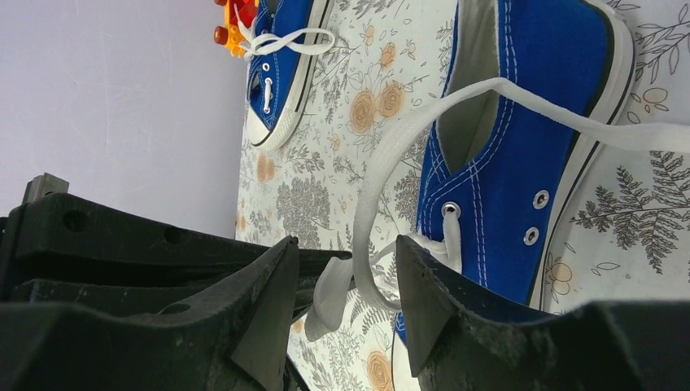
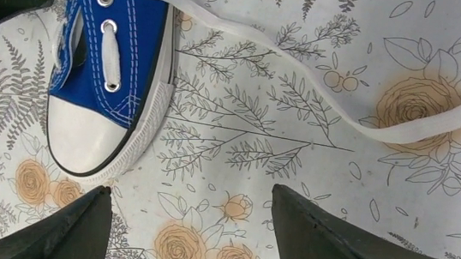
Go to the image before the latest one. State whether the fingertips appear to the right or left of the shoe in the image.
left
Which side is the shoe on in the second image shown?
left
